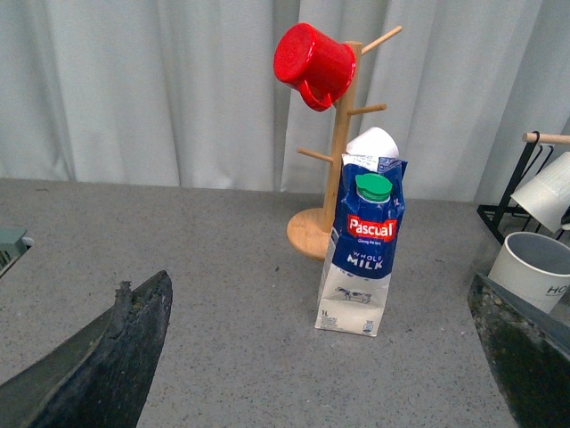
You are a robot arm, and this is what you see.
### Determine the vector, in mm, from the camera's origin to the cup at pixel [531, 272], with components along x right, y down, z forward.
(280, 59, 400)

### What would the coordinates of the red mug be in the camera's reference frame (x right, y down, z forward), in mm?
(33, -165, 376)

